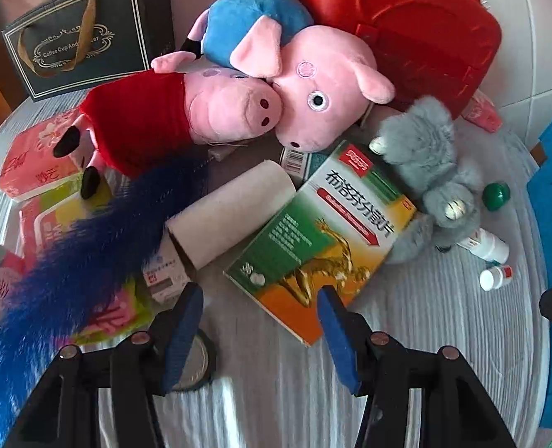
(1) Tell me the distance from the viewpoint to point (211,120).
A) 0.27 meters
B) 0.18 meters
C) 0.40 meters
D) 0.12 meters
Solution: B
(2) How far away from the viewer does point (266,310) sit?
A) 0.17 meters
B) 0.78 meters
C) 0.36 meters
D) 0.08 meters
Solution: A
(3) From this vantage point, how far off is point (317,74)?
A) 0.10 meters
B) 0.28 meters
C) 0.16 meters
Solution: C
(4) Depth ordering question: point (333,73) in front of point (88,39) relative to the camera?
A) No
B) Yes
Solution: B
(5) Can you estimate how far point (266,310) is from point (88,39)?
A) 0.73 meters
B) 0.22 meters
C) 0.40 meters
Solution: C
